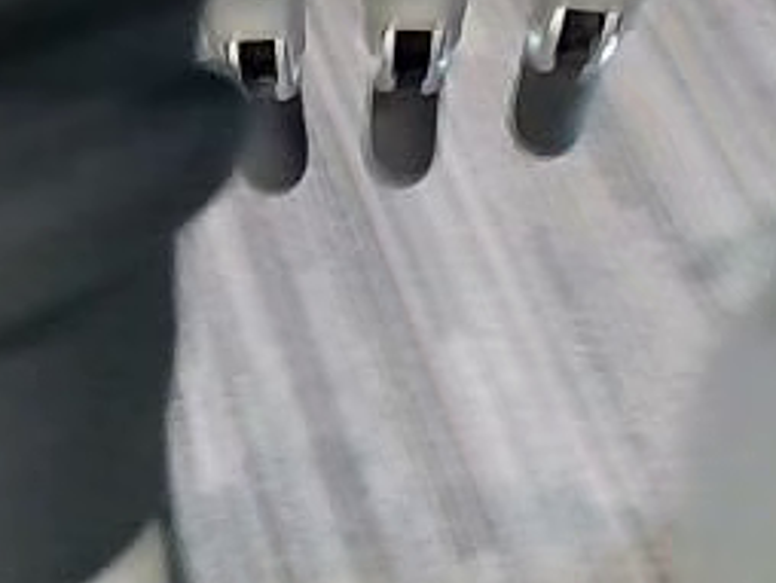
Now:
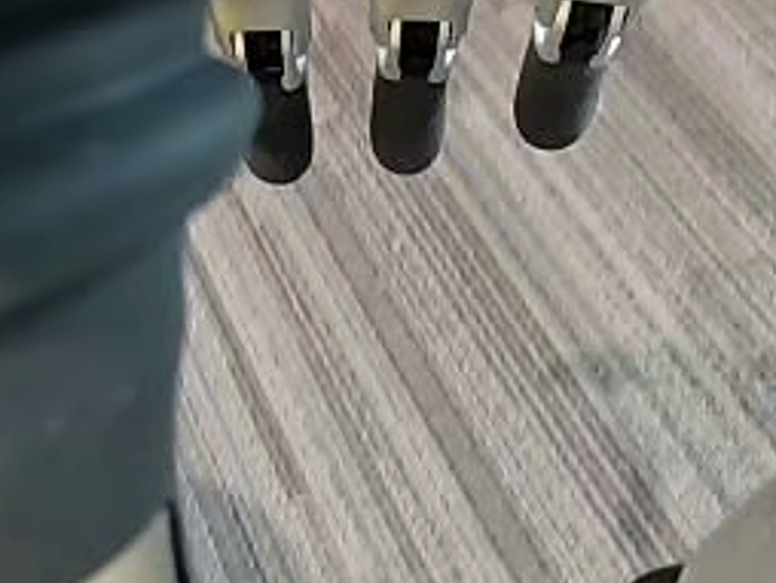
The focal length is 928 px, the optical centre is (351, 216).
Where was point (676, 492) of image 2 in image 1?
[486, 412]
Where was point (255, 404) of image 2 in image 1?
hidden
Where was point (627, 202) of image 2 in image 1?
[498, 133]
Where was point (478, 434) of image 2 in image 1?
[332, 337]
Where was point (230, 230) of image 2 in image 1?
hidden
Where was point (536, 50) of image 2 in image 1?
on the gripper
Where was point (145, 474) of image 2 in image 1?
on the gripper
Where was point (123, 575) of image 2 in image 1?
on the gripper
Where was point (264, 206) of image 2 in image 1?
hidden
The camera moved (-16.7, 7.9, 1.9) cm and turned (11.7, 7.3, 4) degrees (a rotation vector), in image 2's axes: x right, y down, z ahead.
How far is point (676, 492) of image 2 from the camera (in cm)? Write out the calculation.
In image 1: (486, 412)
Lens distortion: small
With the camera's turn undone = (486, 412) rotated by (-11.7, -7.3, -4) degrees = (392, 612)
Parallax in x = 392 − 676 = -284 px
Pixels from centre = 392 − 351 = 41 px
Depth = (focal length × move right − pixels from centre × move ahead) / parallax = (928 × (-16.7) − 41 × 1.9) / (-284) = (-15497.6 − 77.9) / (-284) = -15575.5 / (-284) = 54.8 cm
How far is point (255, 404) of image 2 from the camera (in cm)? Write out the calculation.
In image 1: hidden, so can't triangulate
Depth ≈ 66.8 cm
